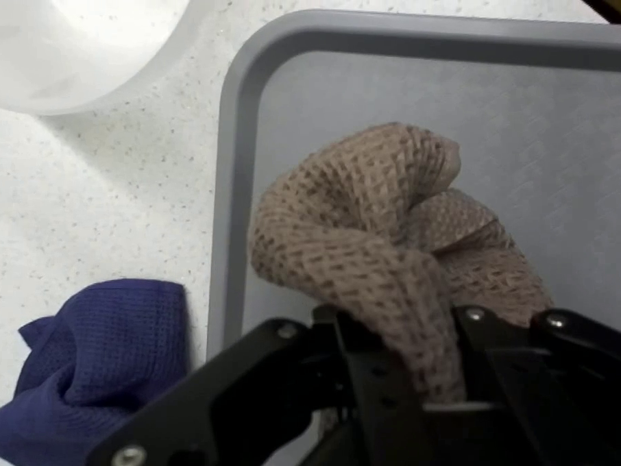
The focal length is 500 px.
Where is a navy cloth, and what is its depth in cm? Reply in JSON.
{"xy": [105, 362], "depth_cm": 31.7}
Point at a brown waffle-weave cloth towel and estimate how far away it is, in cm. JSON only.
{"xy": [371, 221], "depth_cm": 14.3}
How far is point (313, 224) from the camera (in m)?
0.140
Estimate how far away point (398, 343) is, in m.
0.113
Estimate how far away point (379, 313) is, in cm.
11.7
